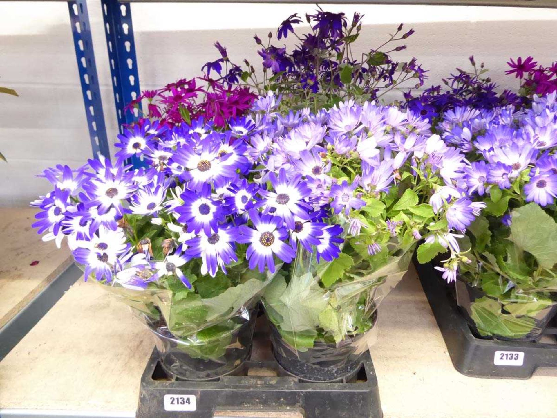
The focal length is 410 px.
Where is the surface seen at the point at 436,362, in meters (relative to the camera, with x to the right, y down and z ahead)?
(0.27, 0.26, 0.71)

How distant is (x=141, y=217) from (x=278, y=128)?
0.22m

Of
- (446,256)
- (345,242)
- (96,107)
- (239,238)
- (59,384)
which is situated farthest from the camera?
(96,107)

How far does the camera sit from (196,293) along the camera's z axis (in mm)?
493

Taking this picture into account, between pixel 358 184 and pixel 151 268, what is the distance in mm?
240

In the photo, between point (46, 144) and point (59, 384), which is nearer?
point (59, 384)

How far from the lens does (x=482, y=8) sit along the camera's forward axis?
3.95 ft

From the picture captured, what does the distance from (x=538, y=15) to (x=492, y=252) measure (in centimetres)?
98

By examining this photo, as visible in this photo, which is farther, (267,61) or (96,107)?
(96,107)

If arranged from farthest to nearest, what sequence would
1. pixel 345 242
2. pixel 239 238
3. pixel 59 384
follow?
pixel 59 384 > pixel 345 242 > pixel 239 238

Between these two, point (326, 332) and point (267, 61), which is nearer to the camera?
point (326, 332)

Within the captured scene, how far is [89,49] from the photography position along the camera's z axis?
3.27ft

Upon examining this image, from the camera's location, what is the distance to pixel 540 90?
831mm

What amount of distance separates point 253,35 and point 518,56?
2.64 feet

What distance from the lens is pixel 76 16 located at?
0.99 meters

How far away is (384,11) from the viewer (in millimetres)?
1221

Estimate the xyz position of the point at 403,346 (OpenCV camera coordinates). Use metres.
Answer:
(0.23, 0.25, 0.75)

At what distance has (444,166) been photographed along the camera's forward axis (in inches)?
17.7

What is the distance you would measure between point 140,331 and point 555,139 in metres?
0.72

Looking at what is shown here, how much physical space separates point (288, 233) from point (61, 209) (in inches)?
10.3

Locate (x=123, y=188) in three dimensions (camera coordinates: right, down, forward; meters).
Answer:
(-0.17, -0.02, 0.46)

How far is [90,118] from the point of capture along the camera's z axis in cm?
111

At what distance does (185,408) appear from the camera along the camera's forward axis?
1.93 ft
